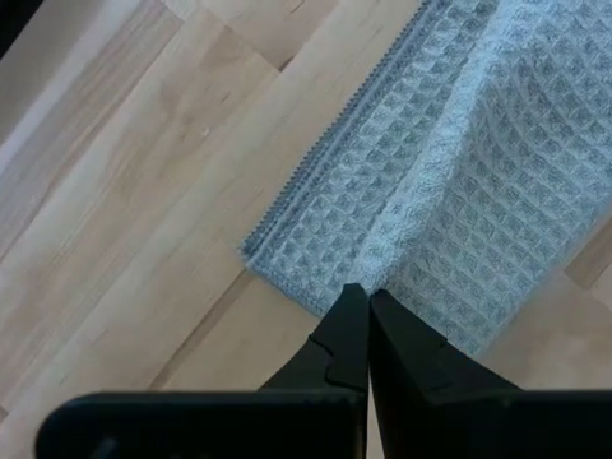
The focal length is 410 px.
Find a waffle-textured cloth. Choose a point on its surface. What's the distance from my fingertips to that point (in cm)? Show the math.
Where the fingertips would meet: at (365, 306), depth ≈ 11.0 cm
Waffle-textured cloth: at (520, 97), depth ≈ 13.7 cm
Ahead = object depth - fingertip depth = 13.7 - 11.0 = 2.7 cm
Right of the fingertips ≈ 5.4 cm
Down from the fingertips ≈ -6.5 cm
Distance = sqrt(ahead^2 + right^2 + down^2) = sqrt(2.7^2 + 5.4^2 + (-6.5)^2) = 8.9 cm
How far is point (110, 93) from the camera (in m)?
0.17
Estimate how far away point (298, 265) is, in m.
0.16
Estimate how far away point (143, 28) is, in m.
0.17
